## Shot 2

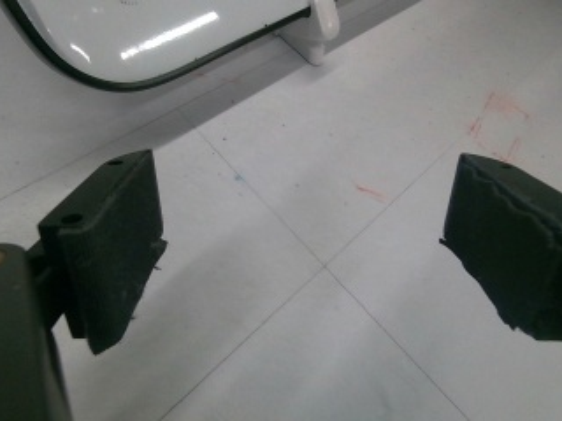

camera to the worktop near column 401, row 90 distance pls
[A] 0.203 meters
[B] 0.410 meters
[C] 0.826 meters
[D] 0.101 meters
[A]

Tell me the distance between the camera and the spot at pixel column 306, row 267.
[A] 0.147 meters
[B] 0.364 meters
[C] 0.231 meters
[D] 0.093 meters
[A]

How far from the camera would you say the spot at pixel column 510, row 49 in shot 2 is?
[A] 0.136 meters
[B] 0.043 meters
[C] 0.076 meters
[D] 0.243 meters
[D]

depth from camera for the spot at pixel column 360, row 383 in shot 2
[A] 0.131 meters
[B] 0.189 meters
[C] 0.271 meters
[A]

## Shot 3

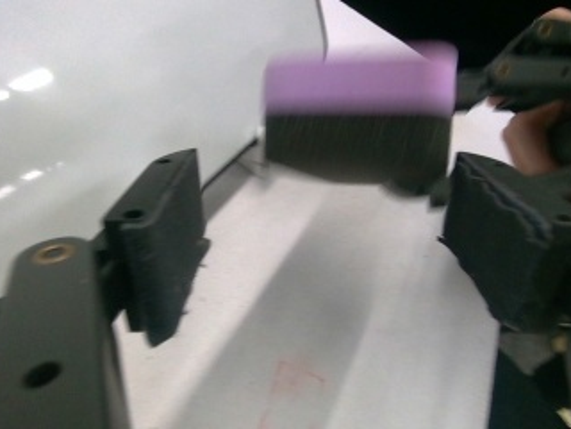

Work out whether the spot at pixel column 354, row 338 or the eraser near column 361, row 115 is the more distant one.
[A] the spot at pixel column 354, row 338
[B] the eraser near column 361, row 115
[A]

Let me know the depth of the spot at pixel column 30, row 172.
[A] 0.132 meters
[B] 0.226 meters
[A]

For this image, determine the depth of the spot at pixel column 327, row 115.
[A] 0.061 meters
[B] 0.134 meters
[B]

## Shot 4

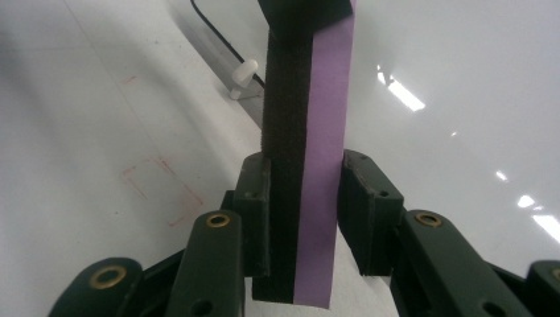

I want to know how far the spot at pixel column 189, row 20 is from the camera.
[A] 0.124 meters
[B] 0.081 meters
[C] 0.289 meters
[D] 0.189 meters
[C]

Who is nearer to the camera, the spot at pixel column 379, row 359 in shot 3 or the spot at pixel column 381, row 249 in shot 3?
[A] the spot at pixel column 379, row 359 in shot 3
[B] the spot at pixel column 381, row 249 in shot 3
[A]

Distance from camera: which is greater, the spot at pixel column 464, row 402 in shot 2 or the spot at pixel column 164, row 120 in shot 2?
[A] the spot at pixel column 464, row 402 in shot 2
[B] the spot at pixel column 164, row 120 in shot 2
[B]

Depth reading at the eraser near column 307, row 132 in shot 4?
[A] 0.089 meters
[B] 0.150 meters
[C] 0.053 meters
[A]

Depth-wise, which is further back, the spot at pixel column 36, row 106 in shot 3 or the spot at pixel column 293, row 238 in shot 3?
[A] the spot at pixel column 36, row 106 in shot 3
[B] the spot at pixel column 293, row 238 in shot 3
[B]

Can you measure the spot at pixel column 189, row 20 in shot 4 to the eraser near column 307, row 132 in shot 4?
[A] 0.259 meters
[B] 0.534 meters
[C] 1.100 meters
[A]

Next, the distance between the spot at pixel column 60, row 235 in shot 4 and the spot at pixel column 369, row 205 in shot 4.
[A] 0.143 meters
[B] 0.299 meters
[A]

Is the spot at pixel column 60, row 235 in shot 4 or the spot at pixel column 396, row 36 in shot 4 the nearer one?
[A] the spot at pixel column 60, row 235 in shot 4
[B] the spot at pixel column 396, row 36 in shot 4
[A]

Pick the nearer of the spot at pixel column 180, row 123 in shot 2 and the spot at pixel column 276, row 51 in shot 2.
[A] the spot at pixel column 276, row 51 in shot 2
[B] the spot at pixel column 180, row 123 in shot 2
[B]

